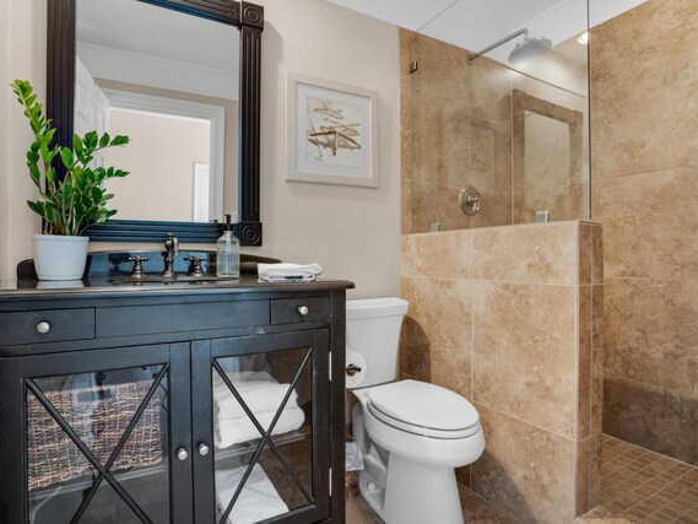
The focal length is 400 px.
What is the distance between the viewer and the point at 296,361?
1.20 meters

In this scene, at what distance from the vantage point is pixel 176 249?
1.48 m

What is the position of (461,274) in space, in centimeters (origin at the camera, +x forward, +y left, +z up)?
(182, -51, -5)

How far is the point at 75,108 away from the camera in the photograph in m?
1.38

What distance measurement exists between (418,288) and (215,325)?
47.7 inches

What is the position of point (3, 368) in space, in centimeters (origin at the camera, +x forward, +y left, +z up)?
(85, 75, -23)

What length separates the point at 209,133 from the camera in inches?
63.8

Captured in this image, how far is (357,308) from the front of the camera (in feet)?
5.74

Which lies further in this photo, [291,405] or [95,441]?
[291,405]

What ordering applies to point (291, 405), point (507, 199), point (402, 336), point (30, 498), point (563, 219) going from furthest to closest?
point (402, 336) → point (507, 199) → point (563, 219) → point (291, 405) → point (30, 498)

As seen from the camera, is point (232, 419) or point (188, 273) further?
point (188, 273)

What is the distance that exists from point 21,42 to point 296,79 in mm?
1005

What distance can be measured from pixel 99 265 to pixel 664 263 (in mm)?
2579

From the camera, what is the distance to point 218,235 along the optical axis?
1649 mm

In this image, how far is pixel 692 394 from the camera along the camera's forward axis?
197 centimetres

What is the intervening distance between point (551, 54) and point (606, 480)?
1867 millimetres

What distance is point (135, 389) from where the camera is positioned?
0.98 meters

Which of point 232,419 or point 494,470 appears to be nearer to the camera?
point 232,419

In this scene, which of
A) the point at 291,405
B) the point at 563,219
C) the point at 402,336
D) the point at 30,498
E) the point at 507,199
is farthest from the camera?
the point at 402,336

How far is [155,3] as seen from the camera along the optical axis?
1528mm

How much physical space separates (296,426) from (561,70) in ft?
5.55

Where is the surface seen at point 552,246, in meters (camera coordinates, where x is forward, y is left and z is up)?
(1.48, -0.74, 0.06)

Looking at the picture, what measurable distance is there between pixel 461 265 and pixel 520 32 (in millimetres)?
1079
